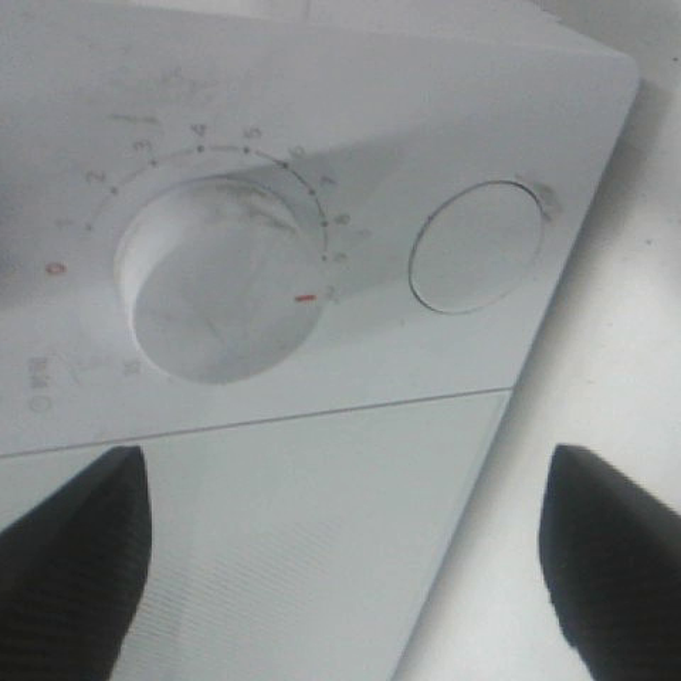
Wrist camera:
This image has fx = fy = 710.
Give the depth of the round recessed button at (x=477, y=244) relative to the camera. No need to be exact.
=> 16 centimetres
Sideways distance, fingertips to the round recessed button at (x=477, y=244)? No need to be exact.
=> 3 centimetres to the right
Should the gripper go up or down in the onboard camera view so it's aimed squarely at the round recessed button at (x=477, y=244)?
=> up
